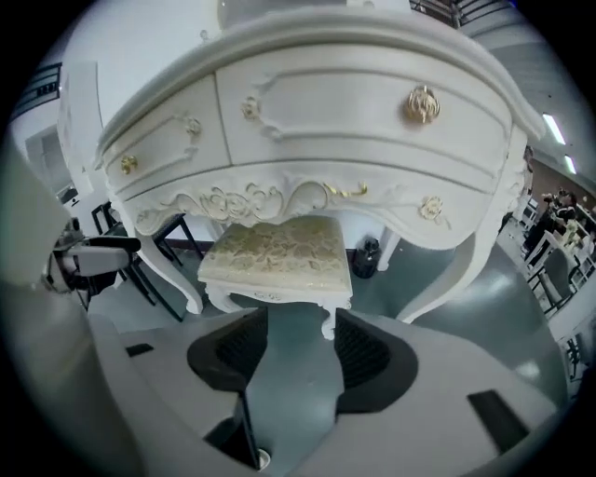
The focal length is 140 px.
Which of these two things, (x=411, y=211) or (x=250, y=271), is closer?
(x=411, y=211)

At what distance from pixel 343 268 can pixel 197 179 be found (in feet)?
0.976

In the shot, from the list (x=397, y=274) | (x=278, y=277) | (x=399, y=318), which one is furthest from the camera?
(x=397, y=274)

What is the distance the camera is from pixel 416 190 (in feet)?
0.412

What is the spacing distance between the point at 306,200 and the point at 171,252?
4.277 feet

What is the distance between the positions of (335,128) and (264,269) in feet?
0.837

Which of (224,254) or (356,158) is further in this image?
(224,254)

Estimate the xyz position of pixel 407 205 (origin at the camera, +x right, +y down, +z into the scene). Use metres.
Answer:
(0.125, -0.038, 0.139)

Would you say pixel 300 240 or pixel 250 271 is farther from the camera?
pixel 300 240

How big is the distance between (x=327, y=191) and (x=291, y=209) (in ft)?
0.170

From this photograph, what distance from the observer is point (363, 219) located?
64.2cm

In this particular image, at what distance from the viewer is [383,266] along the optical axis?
28.65 inches

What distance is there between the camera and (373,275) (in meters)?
0.736

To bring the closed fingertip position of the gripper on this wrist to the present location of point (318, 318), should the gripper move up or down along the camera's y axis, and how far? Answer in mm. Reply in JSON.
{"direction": "down", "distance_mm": 312}

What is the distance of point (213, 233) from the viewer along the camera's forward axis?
0.662 meters

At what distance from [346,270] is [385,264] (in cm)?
58.8

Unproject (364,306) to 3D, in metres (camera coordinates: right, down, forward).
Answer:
(0.319, 0.343, 0.619)

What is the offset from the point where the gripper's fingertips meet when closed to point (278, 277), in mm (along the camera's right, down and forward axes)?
(-33, 21, 150)

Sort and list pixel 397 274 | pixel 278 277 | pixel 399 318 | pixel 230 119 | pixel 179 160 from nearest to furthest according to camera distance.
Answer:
pixel 230 119 → pixel 179 160 → pixel 278 277 → pixel 399 318 → pixel 397 274

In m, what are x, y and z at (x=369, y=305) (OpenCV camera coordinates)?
(0.346, 0.337, 0.623)

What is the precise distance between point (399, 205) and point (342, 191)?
0.071 m

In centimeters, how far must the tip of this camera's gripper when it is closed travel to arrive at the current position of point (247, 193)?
14.4

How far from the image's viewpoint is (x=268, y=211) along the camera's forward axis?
0.610 feet

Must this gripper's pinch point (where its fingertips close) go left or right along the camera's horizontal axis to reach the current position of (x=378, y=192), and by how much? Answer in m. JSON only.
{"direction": "right", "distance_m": 0.095}

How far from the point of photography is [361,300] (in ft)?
2.120

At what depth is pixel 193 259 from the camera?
92.0 centimetres

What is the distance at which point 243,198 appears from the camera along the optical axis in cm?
17.8
